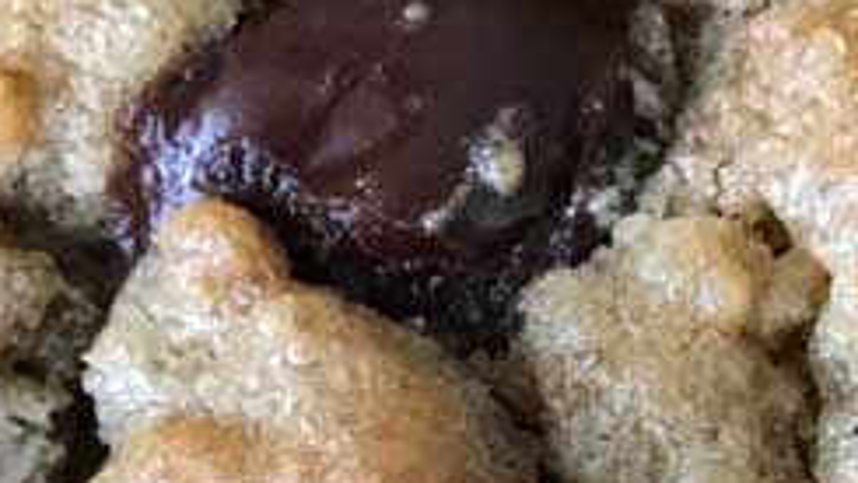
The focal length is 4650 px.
1. camera to the melted chocolate chunk near x=407, y=124 distance pls
A rough figure will do.
17 centimeters
